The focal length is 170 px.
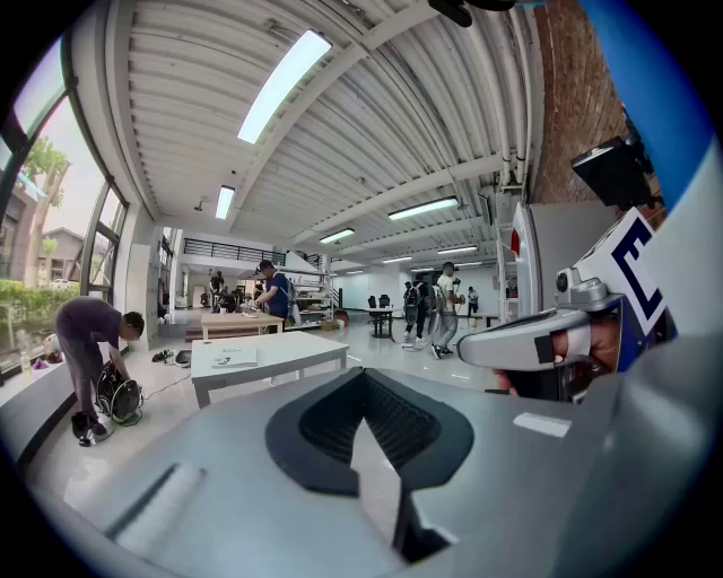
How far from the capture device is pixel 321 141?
1.65 m

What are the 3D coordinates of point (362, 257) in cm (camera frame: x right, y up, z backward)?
(7.3, 100.6, -600.2)

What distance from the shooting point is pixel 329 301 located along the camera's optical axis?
5720mm

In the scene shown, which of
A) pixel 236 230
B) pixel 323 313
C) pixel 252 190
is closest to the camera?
pixel 252 190

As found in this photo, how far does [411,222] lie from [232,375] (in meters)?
4.34

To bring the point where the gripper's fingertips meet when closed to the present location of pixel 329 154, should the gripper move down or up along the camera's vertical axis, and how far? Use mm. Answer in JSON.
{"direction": "up", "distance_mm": 1777}

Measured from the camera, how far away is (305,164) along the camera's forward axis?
202.6cm

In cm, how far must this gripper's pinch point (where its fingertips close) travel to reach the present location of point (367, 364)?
289.7

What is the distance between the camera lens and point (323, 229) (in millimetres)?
4054

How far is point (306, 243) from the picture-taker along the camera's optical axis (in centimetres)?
544.5

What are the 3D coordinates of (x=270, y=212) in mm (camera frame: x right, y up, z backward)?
(-2008, 1653, -3407)

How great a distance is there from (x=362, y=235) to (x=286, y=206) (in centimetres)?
240.4

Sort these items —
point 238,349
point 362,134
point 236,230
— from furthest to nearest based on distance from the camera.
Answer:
point 236,230 > point 362,134 > point 238,349

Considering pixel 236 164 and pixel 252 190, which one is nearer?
pixel 236 164

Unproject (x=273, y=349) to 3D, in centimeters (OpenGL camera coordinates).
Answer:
(-47.7, -35.2, -85.7)

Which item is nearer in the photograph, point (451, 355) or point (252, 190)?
point (252, 190)

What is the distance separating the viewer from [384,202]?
2.79m

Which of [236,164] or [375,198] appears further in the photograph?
[375,198]

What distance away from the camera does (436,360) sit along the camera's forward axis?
2.73 m

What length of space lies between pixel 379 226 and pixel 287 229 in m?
2.53

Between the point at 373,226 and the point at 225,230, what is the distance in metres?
3.99

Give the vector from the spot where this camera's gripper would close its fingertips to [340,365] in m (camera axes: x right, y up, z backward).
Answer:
(-0.125, -0.424, -0.858)

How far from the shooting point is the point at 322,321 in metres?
5.55

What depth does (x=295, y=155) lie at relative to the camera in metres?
1.84

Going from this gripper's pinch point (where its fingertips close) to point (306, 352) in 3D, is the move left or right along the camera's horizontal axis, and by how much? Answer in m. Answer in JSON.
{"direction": "left", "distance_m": 0.287}

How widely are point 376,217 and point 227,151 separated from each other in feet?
10.10

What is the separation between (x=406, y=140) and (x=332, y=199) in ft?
5.68
